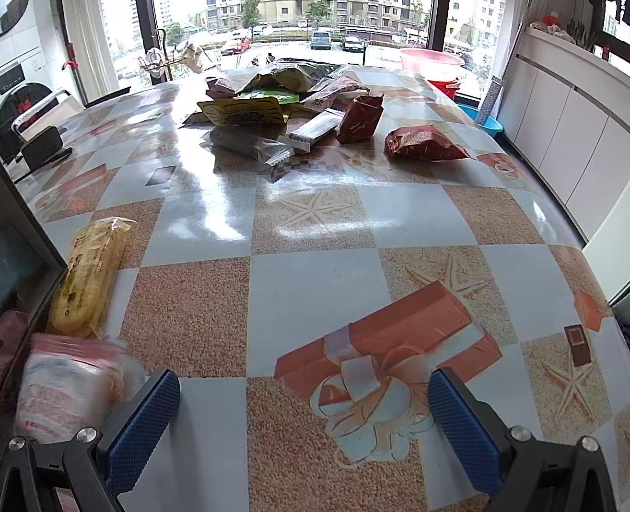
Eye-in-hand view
(1) How long would a straight line from the spot at (388,510) to the spot at (399,104) be? (in cm)
Solution: about 36.6cm
(2) Pick the farther one: the spot at (517,405) or the spot at (388,510).
Solution: the spot at (517,405)
(3) Camera-to-spot at (134,433) range? (in cm)
Solution: about 6.4cm
(4) Which is the closer of the two, the spot at (361,165) or the spot at (399,104)?
Solution: the spot at (361,165)
(5) the spot at (334,275) further from lens than the spot at (128,446)
Solution: yes
(6) How much distance lies between the spot at (334,275) and the spot at (361,165), point to point? (in cm)
Solution: about 10.4cm
